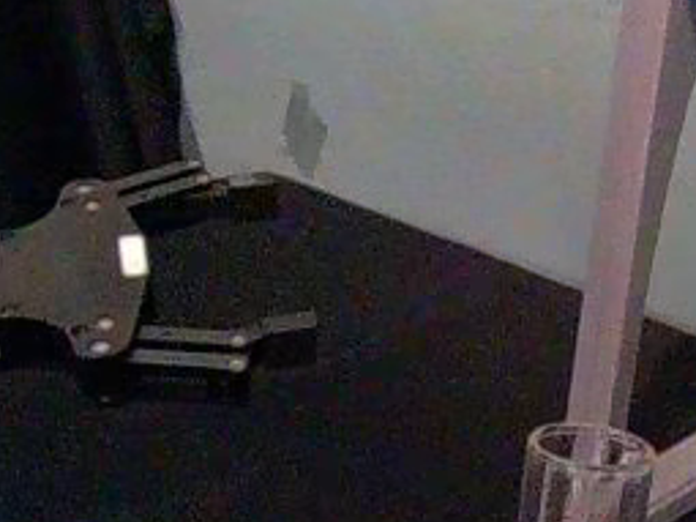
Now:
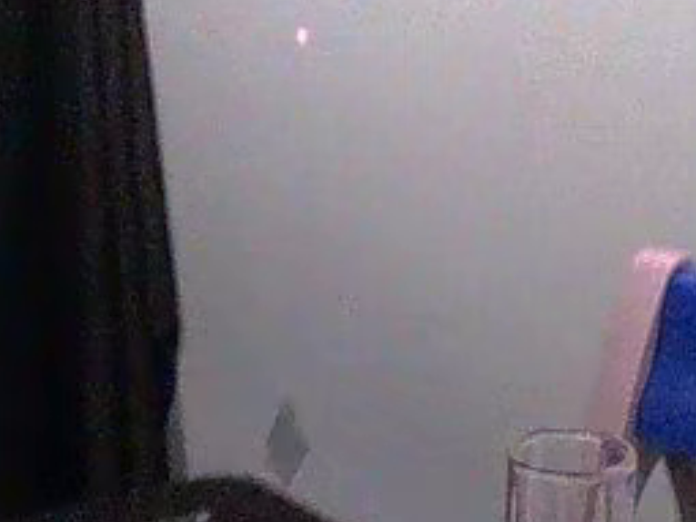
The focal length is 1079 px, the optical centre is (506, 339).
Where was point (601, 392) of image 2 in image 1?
out of view
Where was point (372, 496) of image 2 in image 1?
[400, 167]
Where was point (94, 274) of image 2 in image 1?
out of view
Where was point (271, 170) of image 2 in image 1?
out of view
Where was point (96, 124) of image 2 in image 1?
out of view
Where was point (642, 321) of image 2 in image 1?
out of view
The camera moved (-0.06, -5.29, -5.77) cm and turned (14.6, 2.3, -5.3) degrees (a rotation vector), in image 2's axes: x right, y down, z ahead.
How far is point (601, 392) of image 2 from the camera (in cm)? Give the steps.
Same point in image 1: out of view, so can't triangulate
Depth by eye ≈ 42.8 cm
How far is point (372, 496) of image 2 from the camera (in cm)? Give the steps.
Same point in image 1: (400, 167)
Lens distortion: small
With the camera's turn undone = (400, 167) rotated by (-14.6, -2.3, 5.3) degrees = (361, 432)
Shift in y = 432 − 496 = -64 px
Pixels from centre = 432 − 339 = 93 px
Depth = (focal length × move down − pixels from centre × move ahead) ÷ shift = (1079 × (-5.29) − 93 × (-5.77)) ÷ (-64) = (-5707.91 − (-536.61)) ÷ (-64) = -5171.3 ÷ (-64) = 80.8 cm
